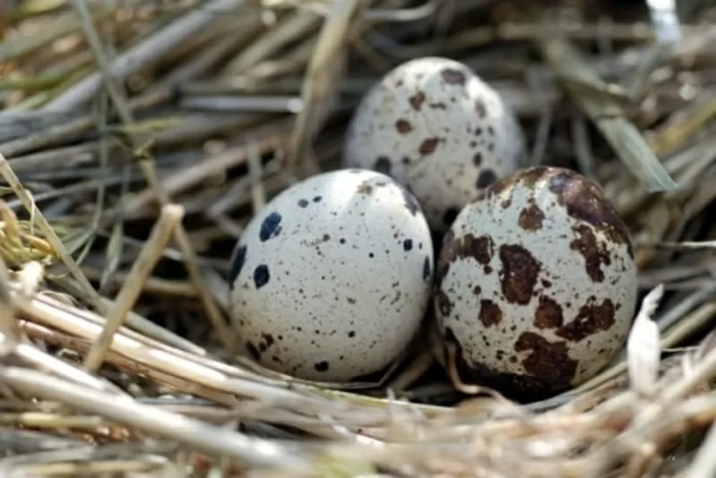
* **the egg with black spot at pixel 535,283 width:** 1.0 inches.
